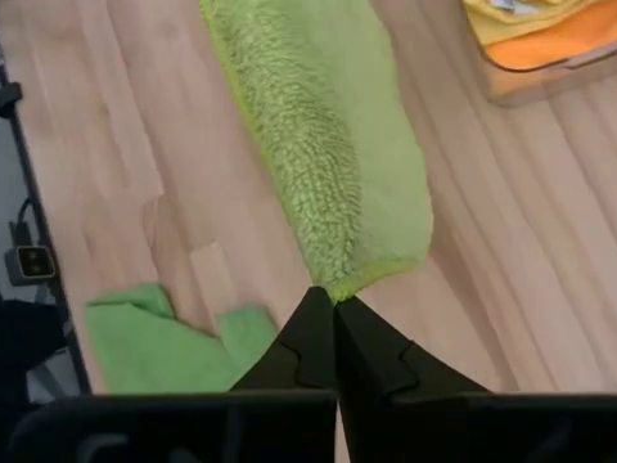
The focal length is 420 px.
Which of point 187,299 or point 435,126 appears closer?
point 435,126

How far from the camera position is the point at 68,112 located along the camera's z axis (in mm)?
554

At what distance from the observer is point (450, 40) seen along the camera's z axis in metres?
0.402

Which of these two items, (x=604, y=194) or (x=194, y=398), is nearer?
(x=194, y=398)

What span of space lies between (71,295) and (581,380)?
0.579 metres

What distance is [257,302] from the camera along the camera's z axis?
1.479 feet

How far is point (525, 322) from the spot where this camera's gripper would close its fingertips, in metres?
0.326

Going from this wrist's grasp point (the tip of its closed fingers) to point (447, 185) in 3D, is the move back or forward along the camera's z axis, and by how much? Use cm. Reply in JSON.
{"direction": "forward", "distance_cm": 28.7}

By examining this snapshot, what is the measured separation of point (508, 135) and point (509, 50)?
0.238ft

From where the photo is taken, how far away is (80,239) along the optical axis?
53.8cm

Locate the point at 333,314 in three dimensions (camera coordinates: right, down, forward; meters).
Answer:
(0.005, 0.018, 0.090)

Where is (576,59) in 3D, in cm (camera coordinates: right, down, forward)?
(21.5, -13.8, 33.7)

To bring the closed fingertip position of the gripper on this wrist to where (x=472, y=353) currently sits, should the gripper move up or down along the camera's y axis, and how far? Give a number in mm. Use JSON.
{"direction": "down", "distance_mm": 92}

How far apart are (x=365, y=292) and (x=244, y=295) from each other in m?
0.134

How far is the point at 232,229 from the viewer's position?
1.526 feet

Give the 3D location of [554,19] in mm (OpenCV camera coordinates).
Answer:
(199, -171, 338)

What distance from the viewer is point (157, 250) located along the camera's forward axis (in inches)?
19.54

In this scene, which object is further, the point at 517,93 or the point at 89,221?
the point at 89,221

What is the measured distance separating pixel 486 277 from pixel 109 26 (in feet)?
1.803

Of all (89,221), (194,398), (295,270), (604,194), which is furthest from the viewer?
(89,221)

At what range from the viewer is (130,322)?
47.8 centimetres

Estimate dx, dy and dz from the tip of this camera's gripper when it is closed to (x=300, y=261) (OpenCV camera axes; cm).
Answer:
(-1.7, 1.3, 32.9)

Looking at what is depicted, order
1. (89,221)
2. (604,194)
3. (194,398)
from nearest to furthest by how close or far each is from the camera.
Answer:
1. (194,398)
2. (604,194)
3. (89,221)

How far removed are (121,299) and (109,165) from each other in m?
0.173

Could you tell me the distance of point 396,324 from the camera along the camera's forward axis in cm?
40.4

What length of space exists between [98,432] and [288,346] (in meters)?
0.040

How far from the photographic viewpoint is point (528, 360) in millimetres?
369
